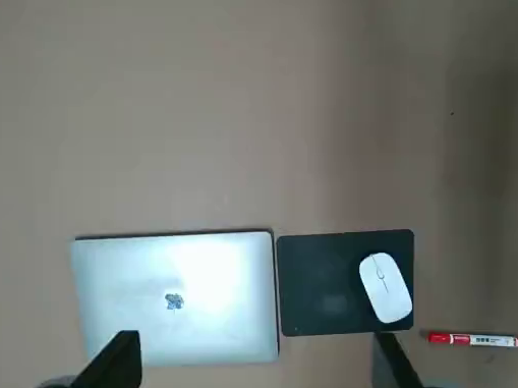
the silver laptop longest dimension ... 30.3 cm.
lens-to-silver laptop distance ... 60.3 cm.
